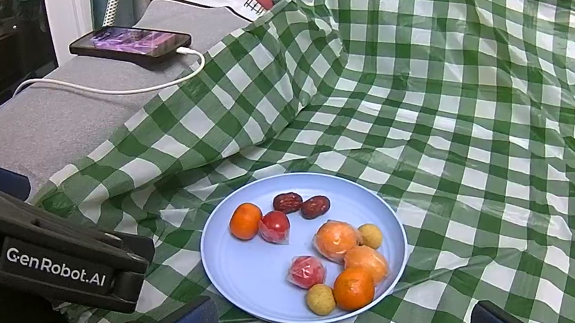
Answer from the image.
Checking: how far is the large orange @ 361,257 from my camera right now? -> 35 cm
Given the checked cloth @ 535,73 and the small orange fruit @ 355,283, return the one closer to the camera. -> the small orange fruit
At what distance from the camera does the light blue plate @ 248,273 appear? -> 36 cm
What does the small orange fruit @ 355,283 measure across? -> 3 cm
depth from camera for the phone @ 138,45 -> 38 cm
How far do you reckon the small orange fruit @ 355,283 is from the large orange @ 361,257? -> 4 cm
